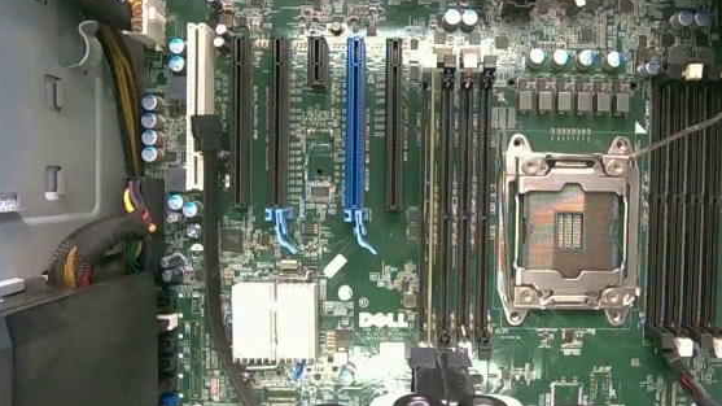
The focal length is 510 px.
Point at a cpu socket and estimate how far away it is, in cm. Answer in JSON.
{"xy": [568, 217], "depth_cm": 27.6}
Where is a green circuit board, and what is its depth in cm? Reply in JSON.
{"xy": [564, 357], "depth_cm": 28.1}
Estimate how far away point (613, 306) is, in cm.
27.7
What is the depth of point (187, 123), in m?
0.260
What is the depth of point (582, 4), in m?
0.265
